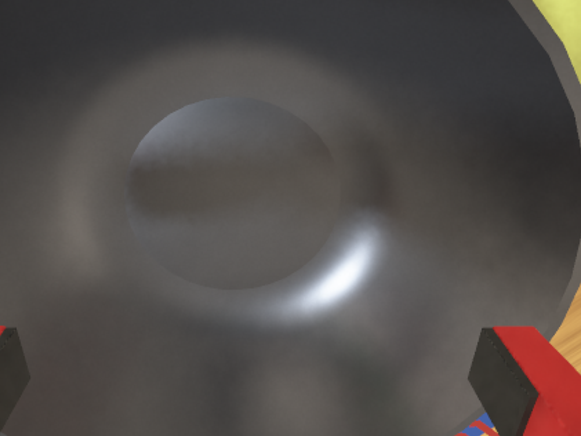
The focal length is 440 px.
the bowl located at (222,174) camera distance (centimetres)	13.9
the spot at (221,220) camera distance (centimetres)	14.8
the spot at (518,311) camera distance (centimetres)	12.7
the spot at (236,323) camera distance (centimetres)	16.6
the spot at (296,29) camera distance (centimetres)	10.9
the spot at (224,374) camera distance (centimetres)	16.2
the spot at (72,433) camera distance (centimetres)	13.5
